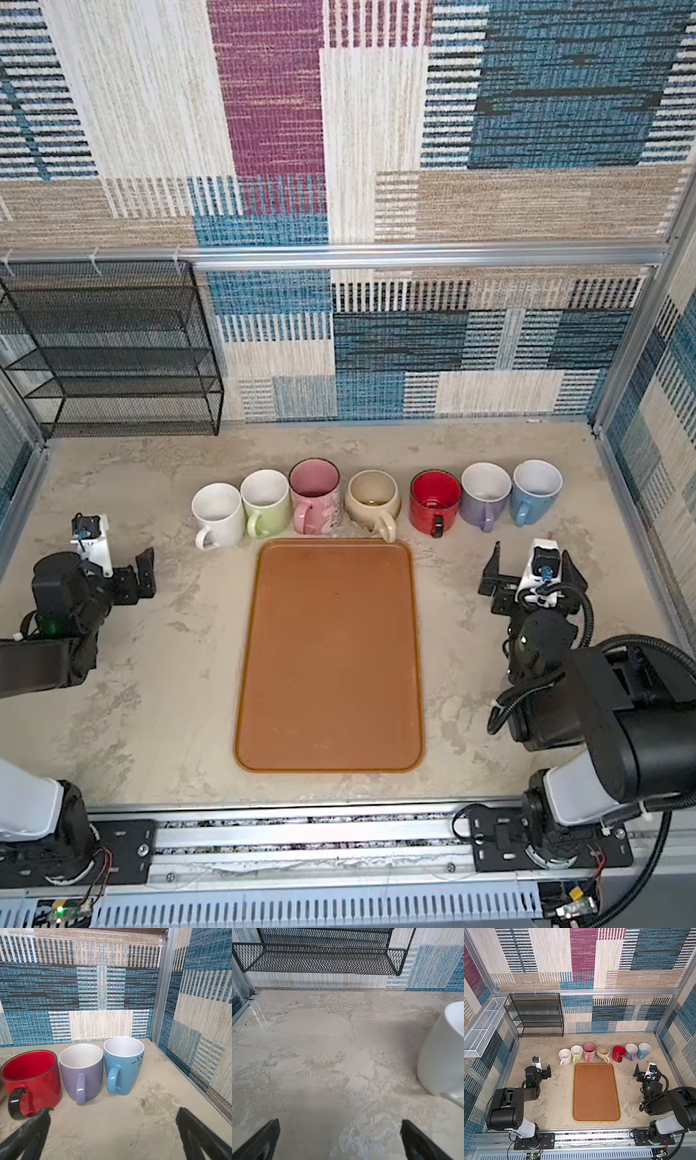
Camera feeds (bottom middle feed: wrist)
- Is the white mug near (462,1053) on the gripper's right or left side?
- Right.
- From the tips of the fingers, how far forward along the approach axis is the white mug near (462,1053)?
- ~3.9cm.
